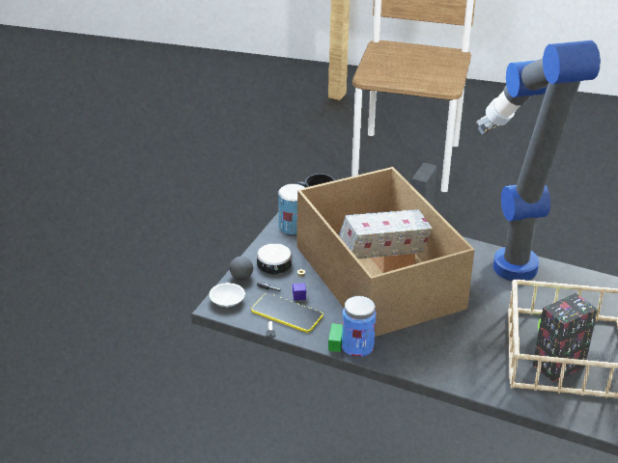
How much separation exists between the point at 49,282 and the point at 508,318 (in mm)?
2079

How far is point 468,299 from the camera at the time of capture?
2568 mm

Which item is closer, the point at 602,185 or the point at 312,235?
the point at 312,235

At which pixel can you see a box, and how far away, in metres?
(565, 334), 2.268 metres

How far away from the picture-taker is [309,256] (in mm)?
2661

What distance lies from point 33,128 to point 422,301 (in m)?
2.968

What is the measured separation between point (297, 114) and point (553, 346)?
2954mm

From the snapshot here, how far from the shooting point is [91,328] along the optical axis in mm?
3822

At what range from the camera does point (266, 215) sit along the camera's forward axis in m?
4.407

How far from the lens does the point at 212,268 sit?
4.114 meters

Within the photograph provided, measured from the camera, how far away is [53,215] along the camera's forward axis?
4385 millimetres

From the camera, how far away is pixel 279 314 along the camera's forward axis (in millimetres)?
2499

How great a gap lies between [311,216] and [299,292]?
0.185 m

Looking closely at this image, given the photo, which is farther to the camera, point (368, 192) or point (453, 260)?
point (368, 192)

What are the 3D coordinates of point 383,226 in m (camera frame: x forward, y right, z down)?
(2.520, 0.172, -0.012)

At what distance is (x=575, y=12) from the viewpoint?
5.099 m

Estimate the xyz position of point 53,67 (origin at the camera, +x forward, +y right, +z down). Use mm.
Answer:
(5448, -1266, -816)

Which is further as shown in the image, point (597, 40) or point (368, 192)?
point (597, 40)

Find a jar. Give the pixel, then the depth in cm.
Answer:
(358, 326), 234.1 cm
